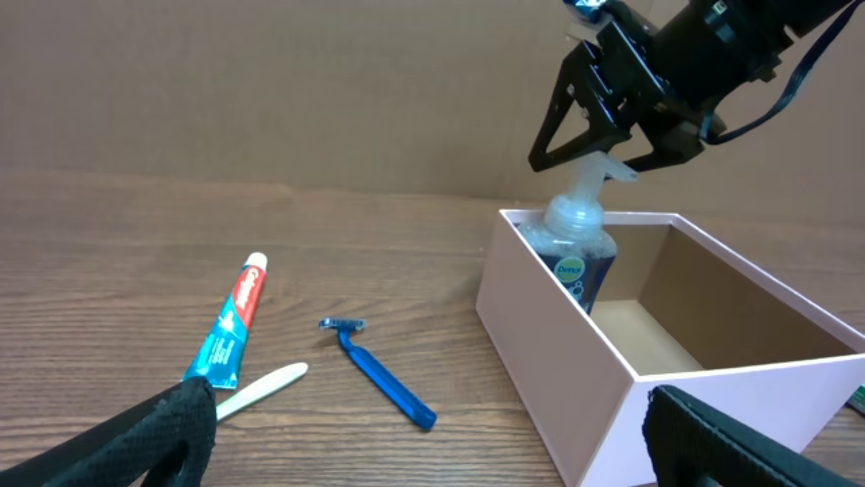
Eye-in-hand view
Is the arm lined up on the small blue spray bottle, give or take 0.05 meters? No
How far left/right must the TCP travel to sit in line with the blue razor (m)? 0.070 meters left
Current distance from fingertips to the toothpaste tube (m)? 0.257 meters
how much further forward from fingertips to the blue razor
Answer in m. 0.217 meters
